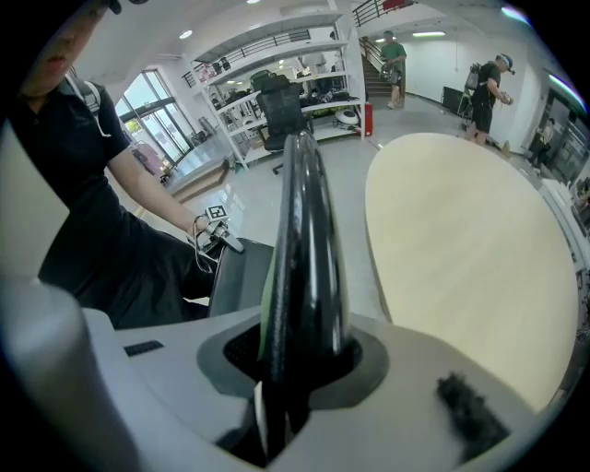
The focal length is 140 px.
<question>I need to know which is nearer the camera, the point at (228, 181) or the point at (373, 297).</question>
<answer>The point at (373, 297).</answer>
<question>what's the real distance the point at (228, 181) to the point at (358, 265)
Measure in millimeters.</question>
<answer>2352 mm.</answer>
<question>Of the point at (364, 123) and the point at (367, 256), which lies nearer to the camera?</question>
<answer>The point at (367, 256).</answer>
<question>Give me the depth of the point at (358, 265). Measure in millimeters.</question>
<answer>928 mm.</answer>
<question>Estimate the distance from the camera to the point at (383, 271). Measure in millimeters.</question>
<answer>199 mm.</answer>
